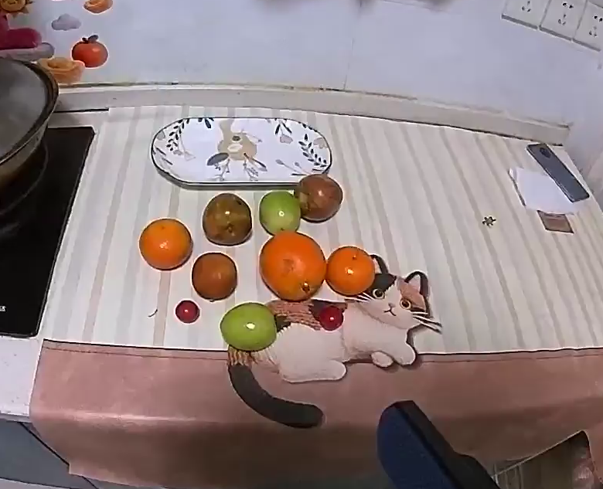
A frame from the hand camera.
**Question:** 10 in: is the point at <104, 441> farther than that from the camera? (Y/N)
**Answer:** Y

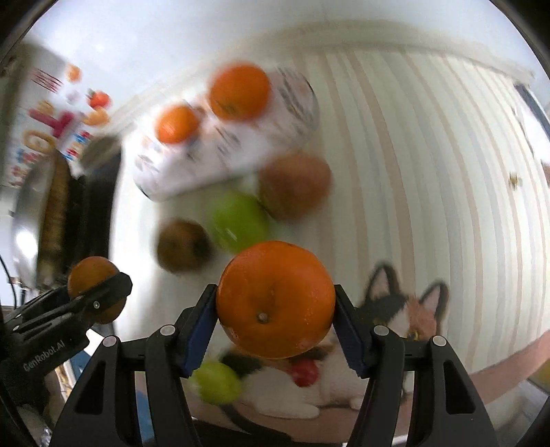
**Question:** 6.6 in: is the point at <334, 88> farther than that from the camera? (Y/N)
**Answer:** Y

